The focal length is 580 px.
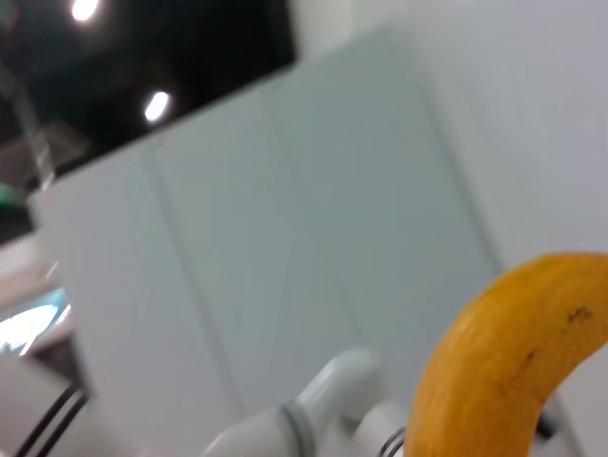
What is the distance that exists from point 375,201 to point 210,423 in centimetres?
68.9

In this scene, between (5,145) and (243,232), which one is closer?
(243,232)

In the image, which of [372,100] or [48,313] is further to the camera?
[48,313]

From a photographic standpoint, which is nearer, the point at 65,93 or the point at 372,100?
the point at 372,100

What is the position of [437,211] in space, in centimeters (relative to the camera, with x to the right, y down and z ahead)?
(30.7, -3.9, 132.1)

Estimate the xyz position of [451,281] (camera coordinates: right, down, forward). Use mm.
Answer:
(335, 121, 1311)

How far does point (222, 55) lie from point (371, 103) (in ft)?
9.64

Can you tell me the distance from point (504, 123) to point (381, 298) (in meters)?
0.56

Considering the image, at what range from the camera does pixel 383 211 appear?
1.35m

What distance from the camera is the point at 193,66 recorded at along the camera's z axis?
13.630 feet

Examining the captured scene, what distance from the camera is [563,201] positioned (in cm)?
81.6

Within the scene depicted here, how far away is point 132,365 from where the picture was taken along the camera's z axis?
148.1 cm

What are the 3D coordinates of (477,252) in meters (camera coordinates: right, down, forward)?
(0.391, 0.054, 1.297)

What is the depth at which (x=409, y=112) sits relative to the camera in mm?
1344

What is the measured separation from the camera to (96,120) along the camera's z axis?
444.8 cm

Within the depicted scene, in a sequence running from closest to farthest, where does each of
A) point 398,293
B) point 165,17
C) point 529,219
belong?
point 529,219, point 398,293, point 165,17

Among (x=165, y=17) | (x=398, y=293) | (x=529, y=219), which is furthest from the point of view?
(x=165, y=17)

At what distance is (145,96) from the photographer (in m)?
4.39

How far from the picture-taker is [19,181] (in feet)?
14.67

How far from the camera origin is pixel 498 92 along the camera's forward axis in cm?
90.4

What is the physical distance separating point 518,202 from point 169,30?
3471 mm

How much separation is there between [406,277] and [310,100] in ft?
1.59

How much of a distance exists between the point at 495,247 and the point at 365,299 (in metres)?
0.32
